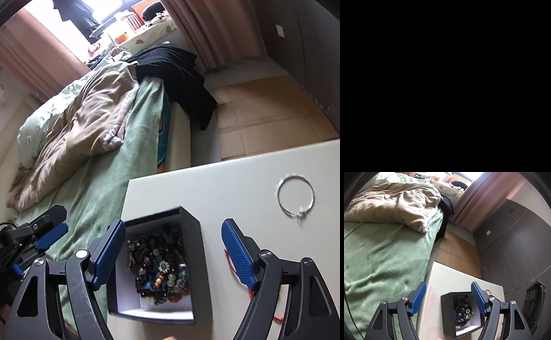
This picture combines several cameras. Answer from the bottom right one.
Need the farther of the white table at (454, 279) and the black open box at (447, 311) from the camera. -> That's the white table.
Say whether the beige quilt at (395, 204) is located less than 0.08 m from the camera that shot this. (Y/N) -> N
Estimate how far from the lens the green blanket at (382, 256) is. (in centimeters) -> It's about 17.4 cm away.
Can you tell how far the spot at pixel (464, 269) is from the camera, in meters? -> Approximately 0.967 m.
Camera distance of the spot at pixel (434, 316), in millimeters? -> Estimated at 168 mm.
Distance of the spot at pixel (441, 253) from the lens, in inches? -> Roughly 36.3 in from the viewpoint.
